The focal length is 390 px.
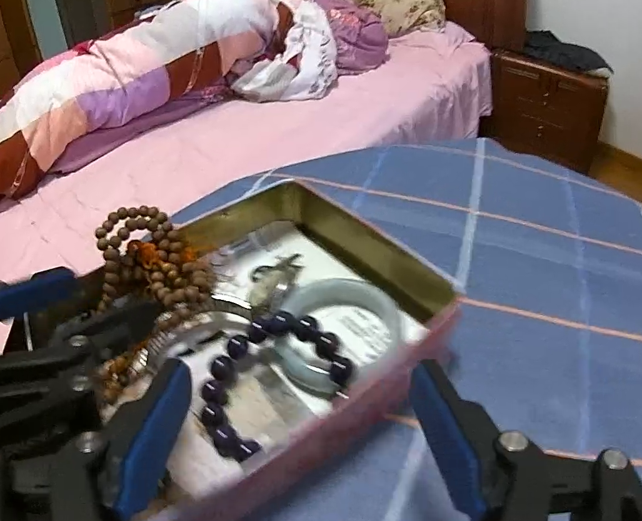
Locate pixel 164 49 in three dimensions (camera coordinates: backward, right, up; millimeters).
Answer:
(-751, -359, 501)

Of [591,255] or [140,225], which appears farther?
[591,255]

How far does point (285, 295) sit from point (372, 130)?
0.64 metres

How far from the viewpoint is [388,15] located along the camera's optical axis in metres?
1.33

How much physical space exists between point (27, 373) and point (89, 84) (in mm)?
865

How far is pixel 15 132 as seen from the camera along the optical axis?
0.61m

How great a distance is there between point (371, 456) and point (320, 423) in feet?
0.17

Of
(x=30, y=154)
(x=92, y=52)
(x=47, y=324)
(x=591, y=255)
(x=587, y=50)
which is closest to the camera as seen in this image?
(x=47, y=324)

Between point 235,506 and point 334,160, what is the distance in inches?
11.64

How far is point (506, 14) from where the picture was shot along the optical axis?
1.24 m

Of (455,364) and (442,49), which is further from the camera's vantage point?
(442,49)

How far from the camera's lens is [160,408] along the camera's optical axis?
8.7 centimetres

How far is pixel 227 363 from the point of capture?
184 millimetres

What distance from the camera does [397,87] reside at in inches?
37.83

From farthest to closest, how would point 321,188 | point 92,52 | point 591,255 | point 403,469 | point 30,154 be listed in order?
point 92,52, point 30,154, point 321,188, point 591,255, point 403,469

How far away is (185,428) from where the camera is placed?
0.17m

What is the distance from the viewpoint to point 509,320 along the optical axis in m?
0.21

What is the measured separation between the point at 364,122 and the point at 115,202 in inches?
20.81

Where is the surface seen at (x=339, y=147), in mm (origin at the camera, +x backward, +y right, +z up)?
(-701, 37, 213)

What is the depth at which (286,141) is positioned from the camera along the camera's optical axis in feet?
2.37

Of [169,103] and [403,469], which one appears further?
[169,103]

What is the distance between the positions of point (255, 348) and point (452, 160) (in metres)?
0.24

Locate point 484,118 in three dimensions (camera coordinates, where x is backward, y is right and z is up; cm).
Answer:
(-148.6, 71.7, 61.7)
